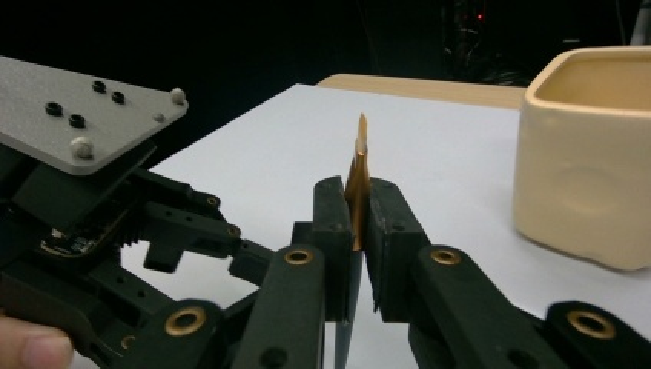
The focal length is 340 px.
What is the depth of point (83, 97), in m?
0.114
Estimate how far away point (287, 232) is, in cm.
31.4
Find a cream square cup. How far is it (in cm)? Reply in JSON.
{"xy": [582, 185], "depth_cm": 18.4}
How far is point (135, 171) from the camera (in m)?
0.165
